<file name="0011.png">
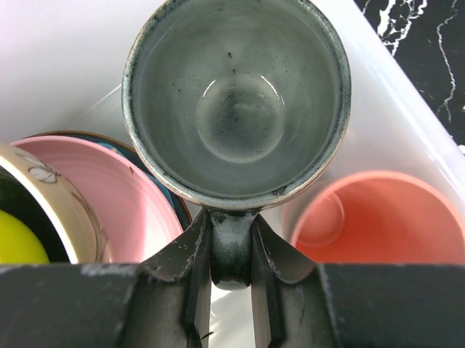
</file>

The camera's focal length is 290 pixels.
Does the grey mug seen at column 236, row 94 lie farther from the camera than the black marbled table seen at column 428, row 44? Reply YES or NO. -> NO
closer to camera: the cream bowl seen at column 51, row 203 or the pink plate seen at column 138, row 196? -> the cream bowl
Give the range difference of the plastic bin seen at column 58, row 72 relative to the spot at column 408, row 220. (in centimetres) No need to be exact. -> roughly 5 centimeters
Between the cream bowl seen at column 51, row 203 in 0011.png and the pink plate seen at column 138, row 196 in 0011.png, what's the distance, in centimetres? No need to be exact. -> roughly 8 centimeters
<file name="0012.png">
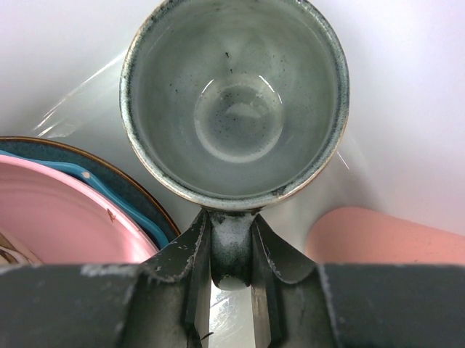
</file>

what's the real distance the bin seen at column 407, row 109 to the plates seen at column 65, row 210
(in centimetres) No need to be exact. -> roughly 22 centimeters
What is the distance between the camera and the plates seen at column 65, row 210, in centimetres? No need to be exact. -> roughly 15 centimeters
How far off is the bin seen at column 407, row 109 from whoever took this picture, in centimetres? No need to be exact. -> roughly 19 centimeters
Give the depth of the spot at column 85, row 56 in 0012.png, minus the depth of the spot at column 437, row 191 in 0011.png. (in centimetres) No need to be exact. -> 4 centimeters
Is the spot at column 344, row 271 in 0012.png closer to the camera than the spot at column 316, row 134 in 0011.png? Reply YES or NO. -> YES
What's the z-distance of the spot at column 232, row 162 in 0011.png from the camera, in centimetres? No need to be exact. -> roughly 13 centimeters
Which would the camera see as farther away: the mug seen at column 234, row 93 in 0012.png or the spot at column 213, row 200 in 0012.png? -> the mug seen at column 234, row 93 in 0012.png
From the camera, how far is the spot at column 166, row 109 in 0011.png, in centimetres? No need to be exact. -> roughly 12 centimeters
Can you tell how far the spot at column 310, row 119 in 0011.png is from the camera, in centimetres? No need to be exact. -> roughly 12 centimeters
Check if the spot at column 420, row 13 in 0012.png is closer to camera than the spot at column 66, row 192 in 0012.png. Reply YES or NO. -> NO
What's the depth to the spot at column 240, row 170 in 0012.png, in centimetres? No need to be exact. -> roughly 13 centimeters
